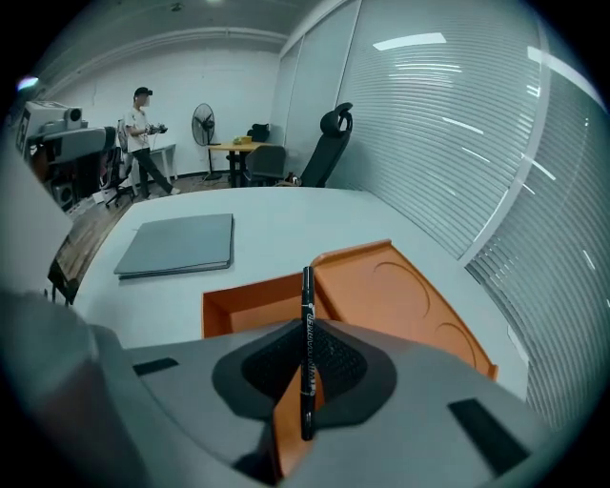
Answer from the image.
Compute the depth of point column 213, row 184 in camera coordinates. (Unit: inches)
Approximately 90 inches.

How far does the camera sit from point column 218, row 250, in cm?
It's 22 centimetres away.

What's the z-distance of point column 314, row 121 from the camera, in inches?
It's 42 inches away.

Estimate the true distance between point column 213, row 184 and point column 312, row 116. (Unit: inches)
Estimated: 85 inches.

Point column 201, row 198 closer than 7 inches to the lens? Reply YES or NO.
NO

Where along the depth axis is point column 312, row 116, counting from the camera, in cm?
Roughly 107 centimetres.

